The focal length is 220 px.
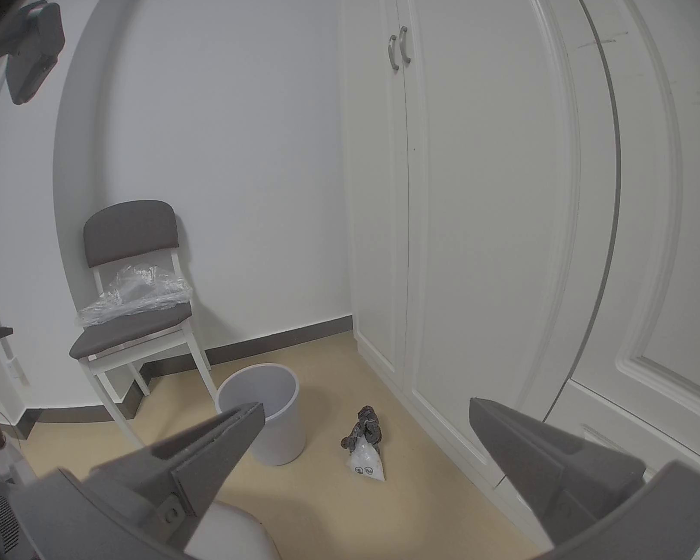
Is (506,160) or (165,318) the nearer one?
(506,160)

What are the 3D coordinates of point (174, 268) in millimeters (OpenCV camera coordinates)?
(-714, -56, 775)

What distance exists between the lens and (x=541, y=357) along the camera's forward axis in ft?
0.832

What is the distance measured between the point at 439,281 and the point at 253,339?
0.944 m

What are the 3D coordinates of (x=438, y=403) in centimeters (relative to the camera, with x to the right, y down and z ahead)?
(23.1, 32.5, 51.0)

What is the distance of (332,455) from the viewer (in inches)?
21.64

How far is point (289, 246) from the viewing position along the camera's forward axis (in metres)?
1.007

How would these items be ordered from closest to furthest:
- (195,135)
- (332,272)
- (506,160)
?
(506,160)
(195,135)
(332,272)

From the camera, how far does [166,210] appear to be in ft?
2.328

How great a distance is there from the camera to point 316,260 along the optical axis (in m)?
1.077

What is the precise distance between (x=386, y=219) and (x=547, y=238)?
413mm

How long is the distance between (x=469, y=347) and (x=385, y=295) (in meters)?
0.322

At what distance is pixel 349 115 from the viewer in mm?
678

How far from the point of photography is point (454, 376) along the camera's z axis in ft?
1.451

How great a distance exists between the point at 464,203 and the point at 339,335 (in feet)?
3.285

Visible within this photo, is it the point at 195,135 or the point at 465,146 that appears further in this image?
the point at 195,135

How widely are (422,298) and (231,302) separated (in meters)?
0.852

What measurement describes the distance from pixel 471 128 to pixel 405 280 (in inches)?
14.76

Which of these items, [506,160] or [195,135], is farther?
[195,135]

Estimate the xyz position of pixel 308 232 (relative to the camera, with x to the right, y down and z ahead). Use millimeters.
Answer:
(-194, -220, 1026)

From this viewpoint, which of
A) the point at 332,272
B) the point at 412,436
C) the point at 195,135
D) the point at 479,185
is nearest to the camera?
the point at 479,185

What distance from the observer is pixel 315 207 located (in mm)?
1007

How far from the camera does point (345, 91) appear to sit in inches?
26.40
